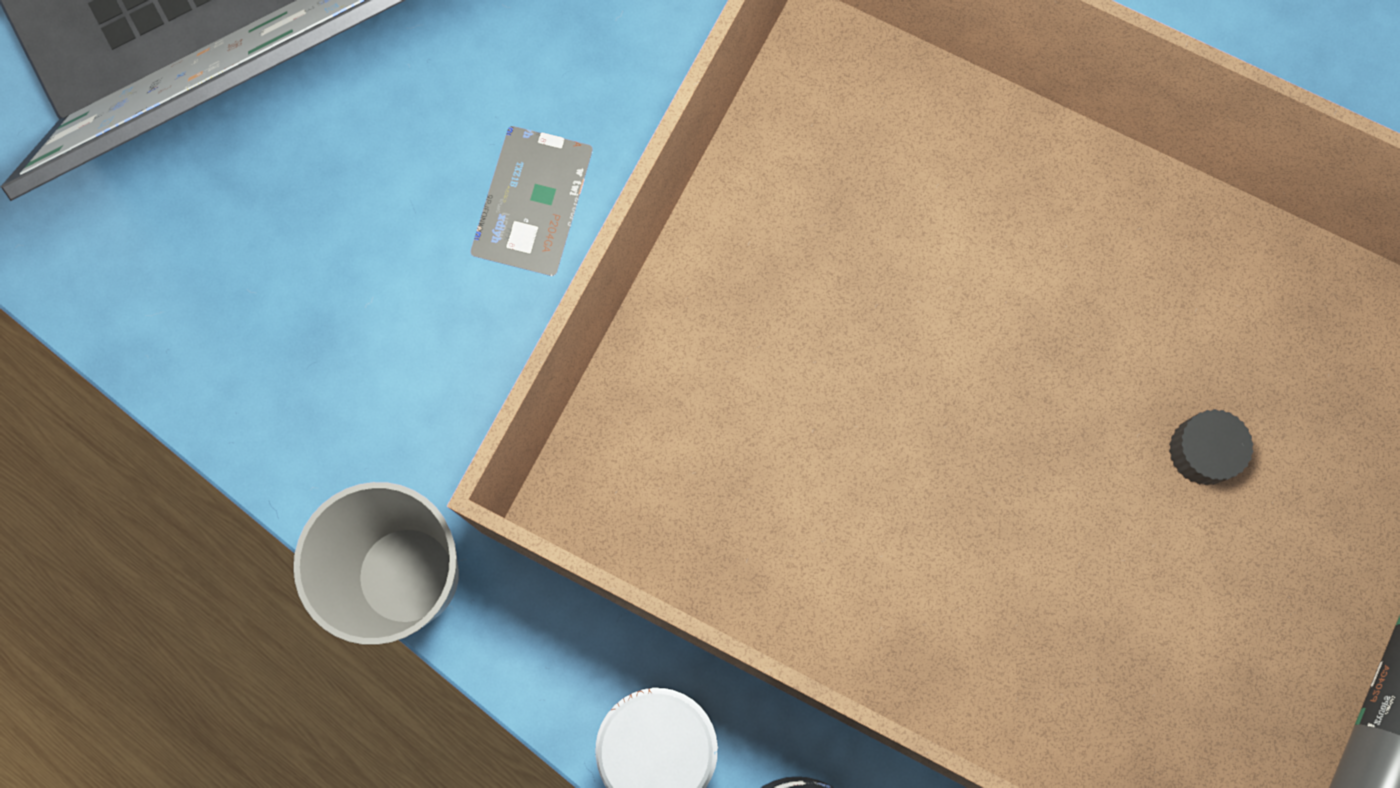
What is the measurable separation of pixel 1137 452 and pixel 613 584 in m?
0.330

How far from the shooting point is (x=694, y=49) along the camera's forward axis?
88.9 cm

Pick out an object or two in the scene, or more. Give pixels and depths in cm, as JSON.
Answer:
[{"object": "cup", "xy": [375, 563], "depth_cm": 81.9}, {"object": "card", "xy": [531, 201], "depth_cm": 86.8}]

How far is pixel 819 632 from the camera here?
81.2 cm

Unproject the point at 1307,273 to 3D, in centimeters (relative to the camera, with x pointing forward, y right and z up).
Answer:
(85.7, 36.3, 7.2)

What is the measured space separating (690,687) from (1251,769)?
0.315m

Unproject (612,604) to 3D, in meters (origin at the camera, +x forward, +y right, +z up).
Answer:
(0.818, -0.050, -0.120)

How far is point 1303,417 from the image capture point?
0.839m

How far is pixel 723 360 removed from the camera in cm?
84.5

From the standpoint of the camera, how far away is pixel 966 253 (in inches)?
33.82

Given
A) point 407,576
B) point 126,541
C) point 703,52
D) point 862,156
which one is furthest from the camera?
point 126,541

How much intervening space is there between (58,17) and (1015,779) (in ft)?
2.383

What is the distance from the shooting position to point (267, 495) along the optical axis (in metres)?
0.831

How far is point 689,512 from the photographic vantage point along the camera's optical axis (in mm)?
826

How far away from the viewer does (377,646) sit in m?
1.739

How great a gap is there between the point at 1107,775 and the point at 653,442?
315 millimetres

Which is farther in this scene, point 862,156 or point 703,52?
point 862,156
